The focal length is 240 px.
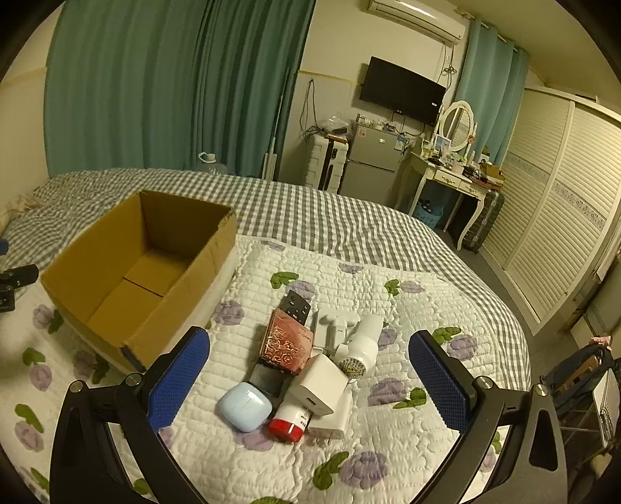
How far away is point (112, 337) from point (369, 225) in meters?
0.56

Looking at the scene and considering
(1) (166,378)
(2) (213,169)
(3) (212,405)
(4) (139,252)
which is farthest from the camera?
(2) (213,169)

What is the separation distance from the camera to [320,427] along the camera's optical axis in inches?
8.12

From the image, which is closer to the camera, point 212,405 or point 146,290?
point 212,405

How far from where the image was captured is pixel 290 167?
214.8 centimetres

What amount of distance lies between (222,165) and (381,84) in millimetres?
1487

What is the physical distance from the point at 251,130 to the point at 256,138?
0.306 ft

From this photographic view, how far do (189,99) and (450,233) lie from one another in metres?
2.96

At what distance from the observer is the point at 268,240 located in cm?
42.1

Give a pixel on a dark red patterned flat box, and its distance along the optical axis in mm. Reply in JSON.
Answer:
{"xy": [287, 343], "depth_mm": 273}

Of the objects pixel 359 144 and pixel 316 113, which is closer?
pixel 359 144

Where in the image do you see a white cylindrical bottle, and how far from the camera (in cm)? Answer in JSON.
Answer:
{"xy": [360, 343], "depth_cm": 25.7}

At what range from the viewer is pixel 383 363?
0.28m

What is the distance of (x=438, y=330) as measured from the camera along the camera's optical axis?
0.959 ft

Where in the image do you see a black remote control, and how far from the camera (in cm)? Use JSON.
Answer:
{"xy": [297, 304], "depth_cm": 33.6}

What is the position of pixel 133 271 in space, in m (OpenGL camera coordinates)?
(-0.287, -0.017, -0.314)

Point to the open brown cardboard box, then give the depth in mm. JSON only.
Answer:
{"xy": [186, 289], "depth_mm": 197}

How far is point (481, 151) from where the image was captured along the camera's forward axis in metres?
1.80

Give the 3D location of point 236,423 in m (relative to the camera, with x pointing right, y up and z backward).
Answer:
(-0.075, -0.168, -0.196)

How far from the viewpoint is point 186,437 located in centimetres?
17.0

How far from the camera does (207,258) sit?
228 millimetres
